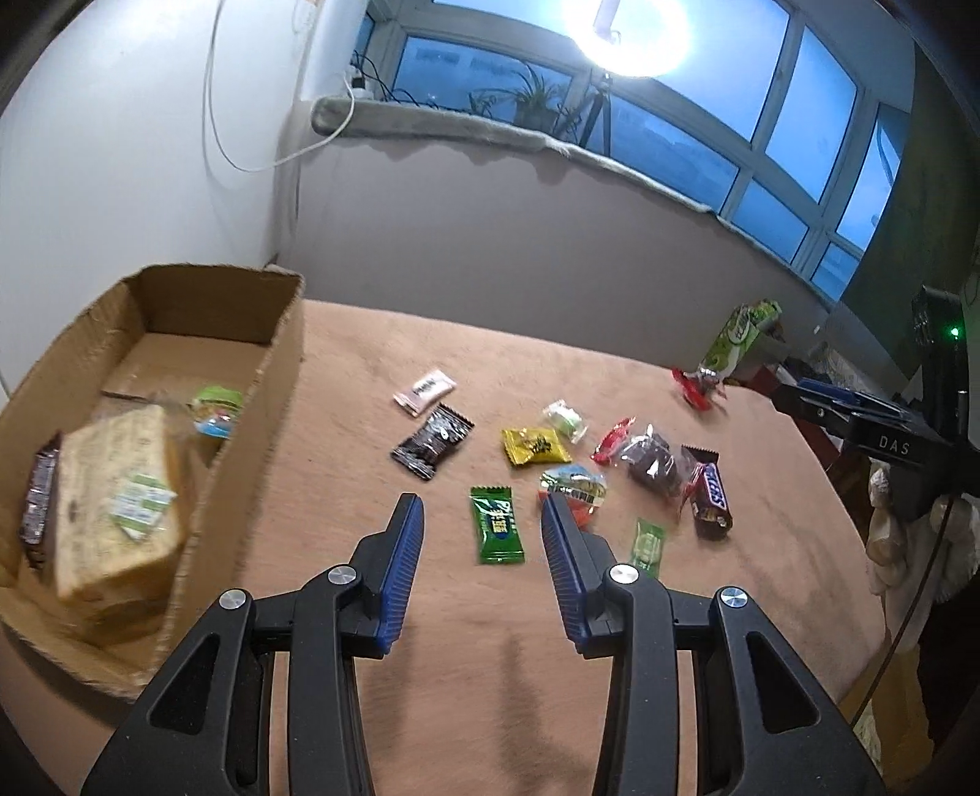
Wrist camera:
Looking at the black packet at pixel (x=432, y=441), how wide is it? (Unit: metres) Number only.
0.026
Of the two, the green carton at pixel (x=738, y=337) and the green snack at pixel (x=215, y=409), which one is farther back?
green carton
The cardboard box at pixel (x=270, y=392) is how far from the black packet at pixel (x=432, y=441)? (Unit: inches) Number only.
3.9
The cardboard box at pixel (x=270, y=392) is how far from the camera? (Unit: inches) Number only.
6.9
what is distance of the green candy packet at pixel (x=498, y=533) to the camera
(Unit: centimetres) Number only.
19.7
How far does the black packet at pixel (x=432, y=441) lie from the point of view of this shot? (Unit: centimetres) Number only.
22.6
